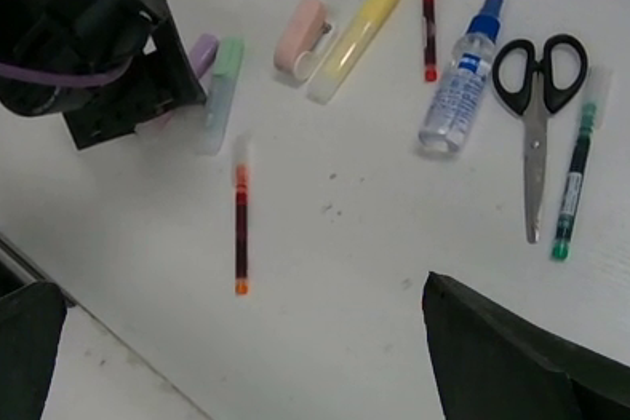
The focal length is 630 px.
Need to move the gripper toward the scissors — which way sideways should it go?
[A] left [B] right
[B] right
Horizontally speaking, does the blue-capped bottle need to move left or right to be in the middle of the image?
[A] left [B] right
[A] left
